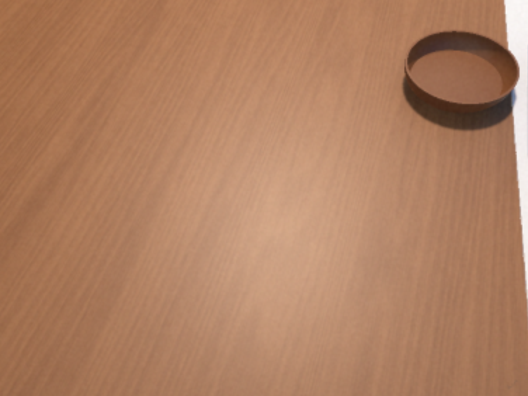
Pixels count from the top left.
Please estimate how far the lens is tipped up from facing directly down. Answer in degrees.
36 degrees
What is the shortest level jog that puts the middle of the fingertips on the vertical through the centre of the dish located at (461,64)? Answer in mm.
213 mm
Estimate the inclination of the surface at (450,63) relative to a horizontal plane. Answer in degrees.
0 degrees
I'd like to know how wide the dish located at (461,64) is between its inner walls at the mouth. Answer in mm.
49 mm
